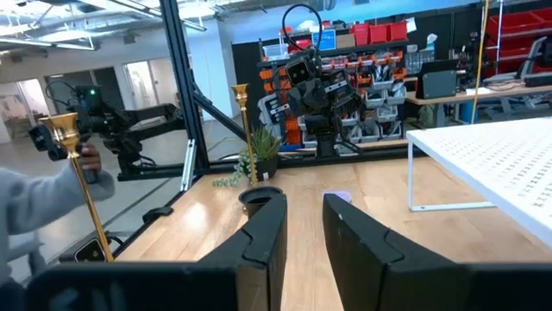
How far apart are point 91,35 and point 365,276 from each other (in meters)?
4.787

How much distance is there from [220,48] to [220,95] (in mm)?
657

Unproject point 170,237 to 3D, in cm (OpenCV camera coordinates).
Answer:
(-19.0, 14.2, 49.6)

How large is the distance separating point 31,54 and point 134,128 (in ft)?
14.159

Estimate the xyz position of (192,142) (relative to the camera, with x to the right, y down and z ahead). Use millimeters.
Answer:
(-230, -42, 761)

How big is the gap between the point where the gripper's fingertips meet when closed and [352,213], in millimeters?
27

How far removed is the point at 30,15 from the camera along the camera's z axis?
11.798ft

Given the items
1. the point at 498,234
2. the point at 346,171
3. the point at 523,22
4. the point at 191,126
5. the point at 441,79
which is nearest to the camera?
the point at 498,234

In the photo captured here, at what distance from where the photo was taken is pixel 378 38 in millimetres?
2037

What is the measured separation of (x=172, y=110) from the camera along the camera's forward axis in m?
0.936

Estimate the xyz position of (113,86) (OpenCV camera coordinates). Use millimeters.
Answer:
(-2323, -1002, 3926)

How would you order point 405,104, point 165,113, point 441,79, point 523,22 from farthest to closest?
point 523,22, point 405,104, point 441,79, point 165,113

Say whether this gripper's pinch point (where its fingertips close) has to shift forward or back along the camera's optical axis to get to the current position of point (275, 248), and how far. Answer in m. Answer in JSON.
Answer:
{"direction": "back", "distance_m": 0.043}

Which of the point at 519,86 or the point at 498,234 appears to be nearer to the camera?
the point at 498,234

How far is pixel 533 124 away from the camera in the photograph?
1.267 feet

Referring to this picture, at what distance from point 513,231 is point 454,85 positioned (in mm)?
1941

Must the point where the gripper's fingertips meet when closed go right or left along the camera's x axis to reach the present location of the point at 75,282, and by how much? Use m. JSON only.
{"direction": "left", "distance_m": 0.036}

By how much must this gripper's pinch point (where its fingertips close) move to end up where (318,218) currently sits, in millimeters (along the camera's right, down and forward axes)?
(63, 89, 380)

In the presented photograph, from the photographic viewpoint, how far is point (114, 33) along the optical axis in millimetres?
3780

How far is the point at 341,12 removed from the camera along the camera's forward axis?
146.99 inches

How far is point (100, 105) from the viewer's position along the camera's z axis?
2.570ft

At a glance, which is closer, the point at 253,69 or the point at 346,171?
the point at 346,171

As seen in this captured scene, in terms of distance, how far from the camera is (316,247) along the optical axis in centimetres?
41.2

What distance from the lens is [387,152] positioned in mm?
728

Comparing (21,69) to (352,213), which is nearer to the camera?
(352,213)

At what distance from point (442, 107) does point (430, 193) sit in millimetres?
2149

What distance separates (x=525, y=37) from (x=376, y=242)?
15.658 ft
